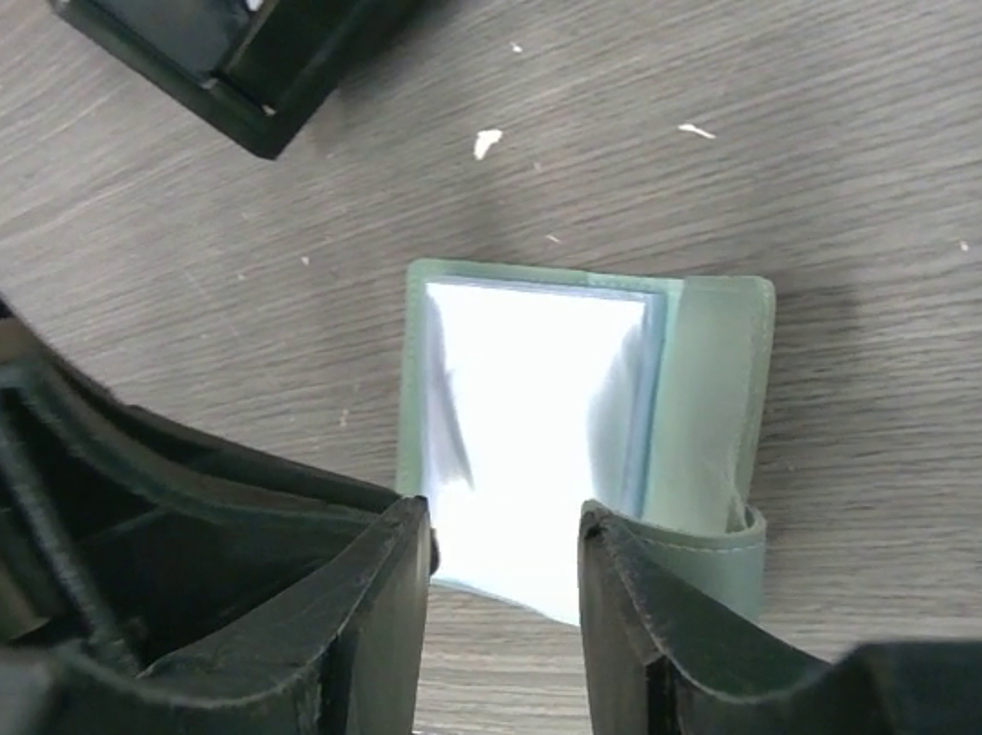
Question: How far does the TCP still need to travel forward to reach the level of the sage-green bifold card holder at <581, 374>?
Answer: About 73 millimeters, forward only.

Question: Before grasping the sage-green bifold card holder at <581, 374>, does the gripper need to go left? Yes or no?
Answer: No.

